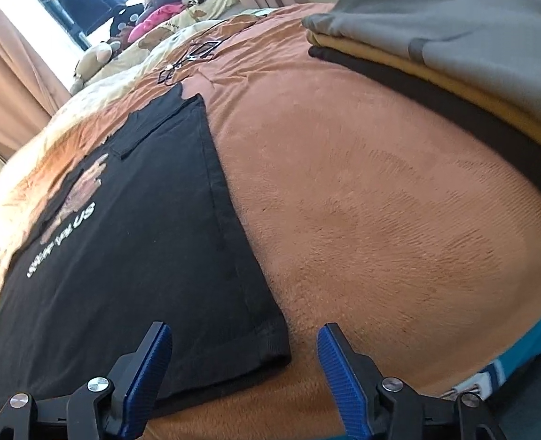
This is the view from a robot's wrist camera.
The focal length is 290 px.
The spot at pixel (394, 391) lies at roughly 2.7 inches from the camera.
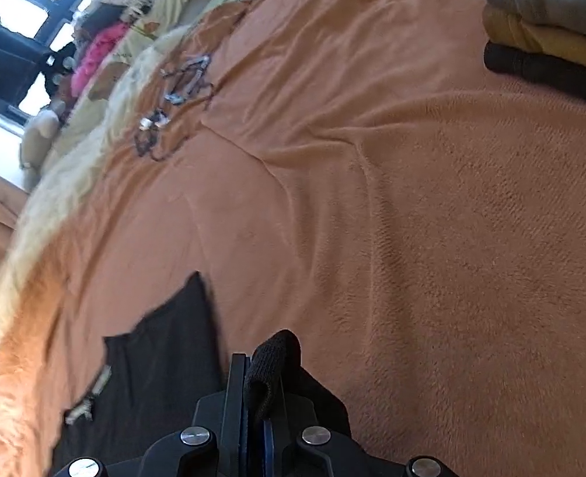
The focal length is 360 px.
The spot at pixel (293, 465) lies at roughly 2.8 inches from the camera.
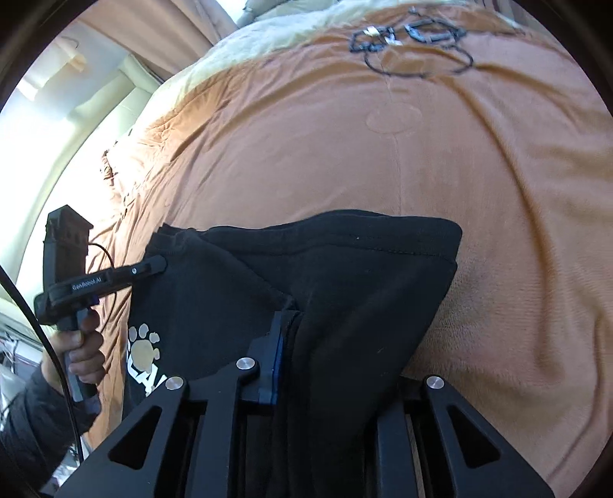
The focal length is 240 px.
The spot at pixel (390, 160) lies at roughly 7.8 inches from the camera.
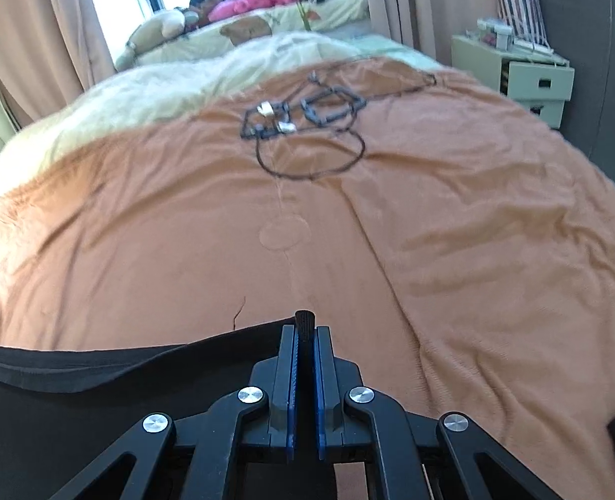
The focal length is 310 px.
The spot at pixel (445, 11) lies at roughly 36.5 inches from the camera.
